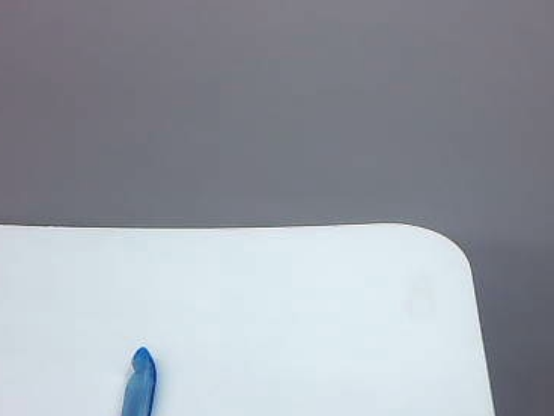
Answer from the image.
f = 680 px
camera-to-cap at (x=140, y=388) distance (mm)	367
measured depth of the spot at pixel (x=0, y=91) (mm)	844
the spot at pixel (x=154, y=15) depth value (mm)	765
